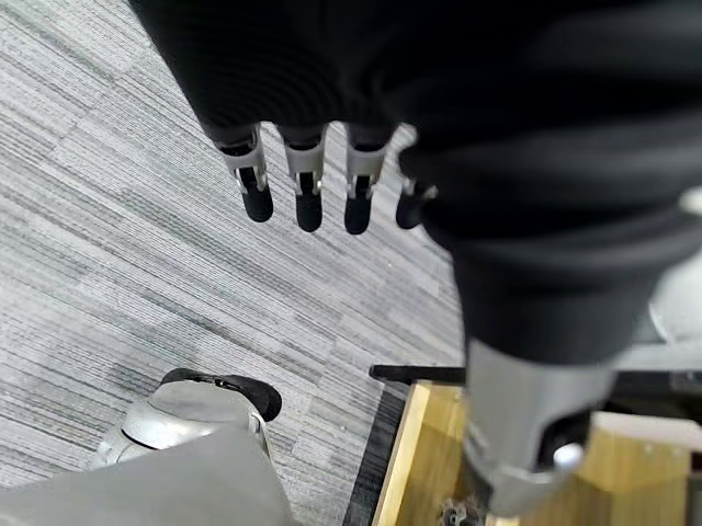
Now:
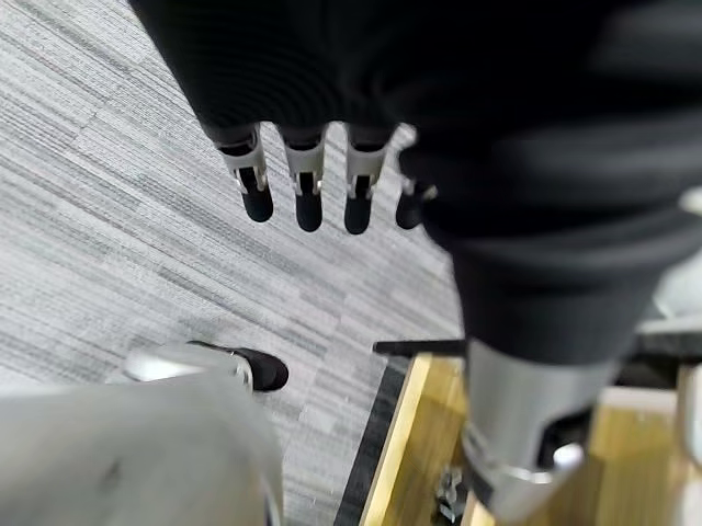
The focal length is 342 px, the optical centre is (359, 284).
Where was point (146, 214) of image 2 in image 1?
[129, 231]
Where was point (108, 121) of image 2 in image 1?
[89, 131]
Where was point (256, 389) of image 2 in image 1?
hidden
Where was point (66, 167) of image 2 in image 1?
[41, 179]
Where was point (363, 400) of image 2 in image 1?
[360, 428]
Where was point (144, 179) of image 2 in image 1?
[128, 193]
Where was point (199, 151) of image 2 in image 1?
[188, 165]
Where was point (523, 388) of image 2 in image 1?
on the gripper
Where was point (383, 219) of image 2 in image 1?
[378, 237]
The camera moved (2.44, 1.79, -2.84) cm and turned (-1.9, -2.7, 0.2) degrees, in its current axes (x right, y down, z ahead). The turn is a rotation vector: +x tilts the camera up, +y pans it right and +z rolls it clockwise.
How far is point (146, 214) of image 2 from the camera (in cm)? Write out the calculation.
In image 1: (129, 231)
Lens distortion: small
Corrected for the turn = (129, 231) rotated by (1.9, 2.7, -0.2) degrees = (150, 222)
Disparity in y = 222 − 214 = 8 px, too small to triangulate
Depth ≈ 56.1 cm
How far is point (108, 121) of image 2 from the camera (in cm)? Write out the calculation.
In image 1: (89, 131)
Lens distortion: small
Corrected for the turn = (89, 131) rotated by (1.9, 2.7, -0.2) degrees = (110, 124)
Disparity in y = 124 − 121 = 3 px, too small to triangulate
Depth ≈ 55.9 cm
